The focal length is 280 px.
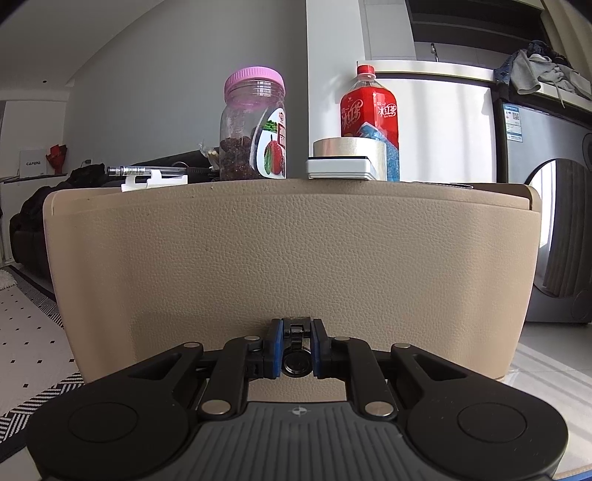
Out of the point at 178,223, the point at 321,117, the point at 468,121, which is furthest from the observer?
the point at 321,117

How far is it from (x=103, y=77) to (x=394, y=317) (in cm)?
380.4

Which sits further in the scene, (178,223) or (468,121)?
(468,121)

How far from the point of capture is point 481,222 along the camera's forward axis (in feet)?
0.52

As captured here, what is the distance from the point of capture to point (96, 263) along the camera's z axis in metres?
0.16

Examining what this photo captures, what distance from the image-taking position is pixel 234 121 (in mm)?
229

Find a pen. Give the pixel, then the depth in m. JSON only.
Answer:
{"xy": [144, 170], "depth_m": 0.219}

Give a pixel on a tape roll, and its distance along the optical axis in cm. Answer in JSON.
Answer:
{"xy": [348, 148], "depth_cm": 28.0}

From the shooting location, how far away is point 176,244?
156 millimetres

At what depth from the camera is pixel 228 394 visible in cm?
6.2

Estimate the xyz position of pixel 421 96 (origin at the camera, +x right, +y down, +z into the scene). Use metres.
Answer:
(0.442, -0.590, 0.775)

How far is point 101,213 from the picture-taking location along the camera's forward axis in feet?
0.49

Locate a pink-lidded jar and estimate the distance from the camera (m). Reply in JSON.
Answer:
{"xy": [254, 126], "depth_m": 0.227}

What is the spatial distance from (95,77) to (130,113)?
1.30 m

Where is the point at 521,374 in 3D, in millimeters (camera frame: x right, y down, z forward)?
(633, 314, 532)

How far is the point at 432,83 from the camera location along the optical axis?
74.2 centimetres

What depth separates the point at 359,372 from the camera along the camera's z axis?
76 mm

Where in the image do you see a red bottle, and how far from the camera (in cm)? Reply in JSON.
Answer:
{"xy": [368, 107], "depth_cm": 35.0}

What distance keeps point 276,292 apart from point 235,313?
3.0 cm

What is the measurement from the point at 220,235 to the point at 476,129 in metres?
0.99
